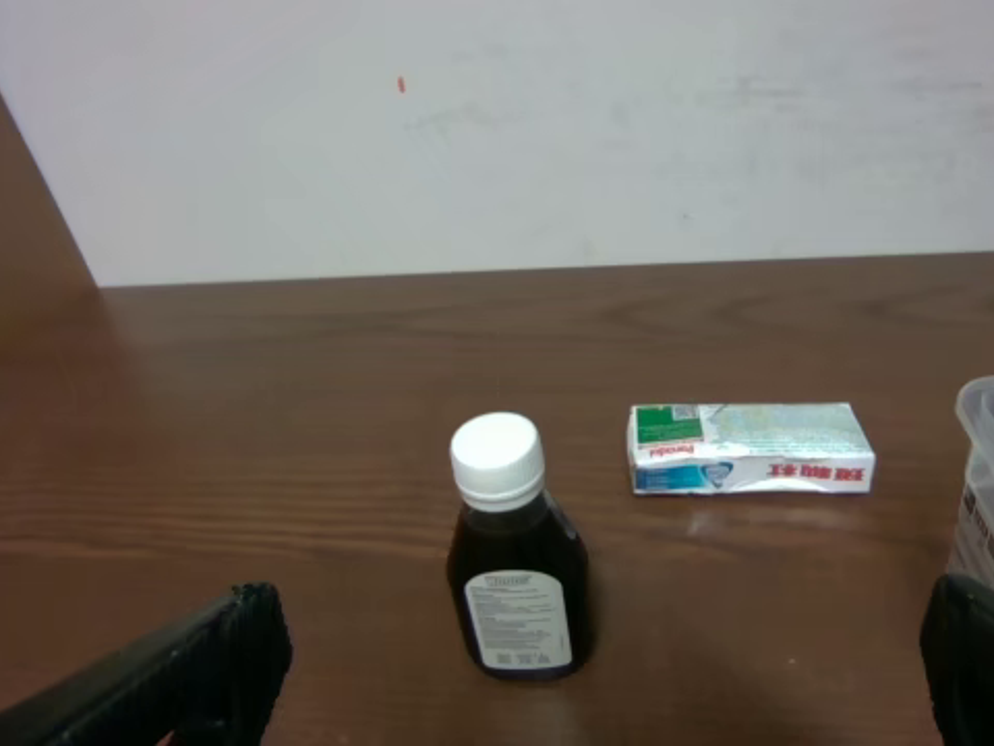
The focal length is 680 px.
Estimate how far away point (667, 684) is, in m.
0.263
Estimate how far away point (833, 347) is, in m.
0.464
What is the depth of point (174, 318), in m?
0.586
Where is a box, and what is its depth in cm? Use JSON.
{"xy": [711, 448], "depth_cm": 33.4}
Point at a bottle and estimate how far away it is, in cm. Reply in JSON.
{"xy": [516, 562], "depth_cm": 23.2}
